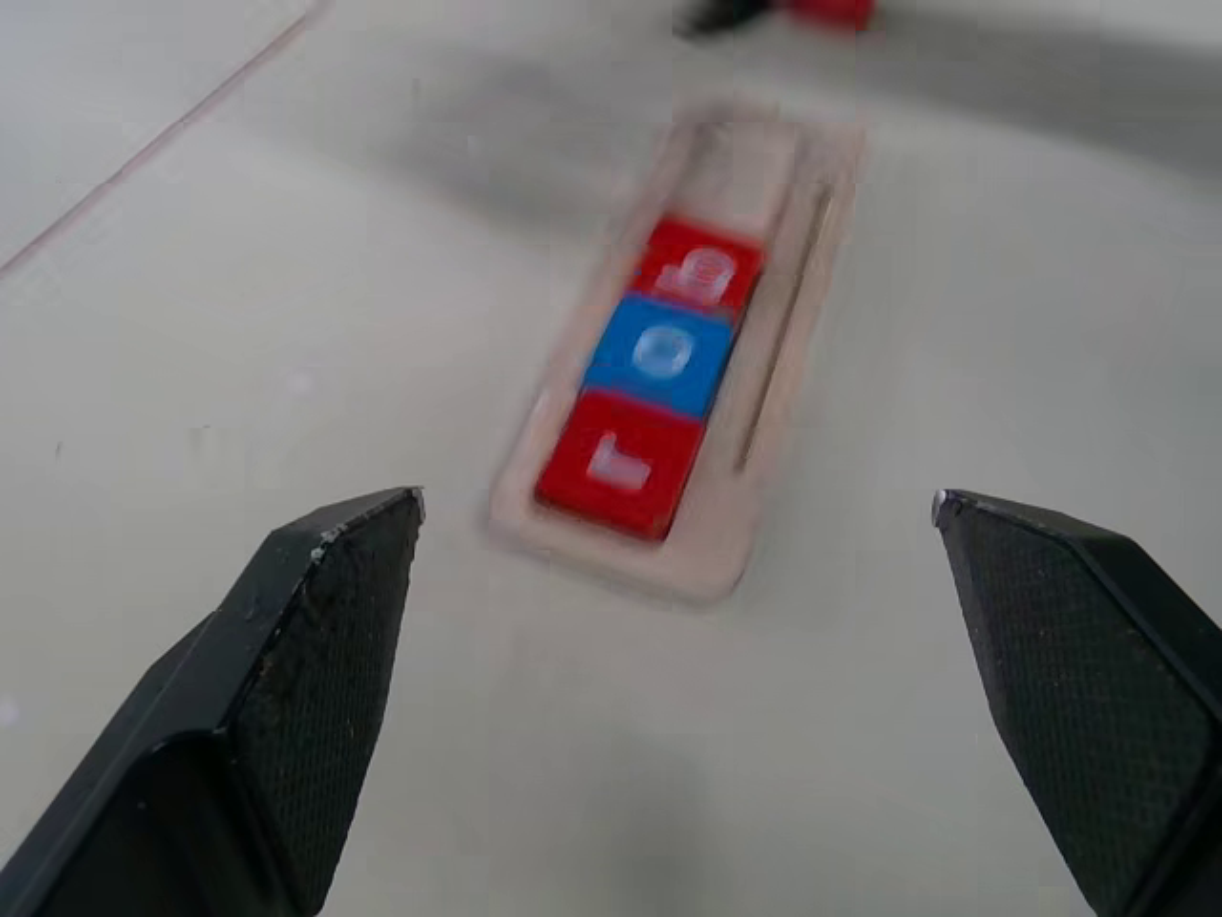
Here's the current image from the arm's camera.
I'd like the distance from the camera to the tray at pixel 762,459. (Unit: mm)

182 mm

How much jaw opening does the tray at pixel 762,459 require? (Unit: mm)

64 mm

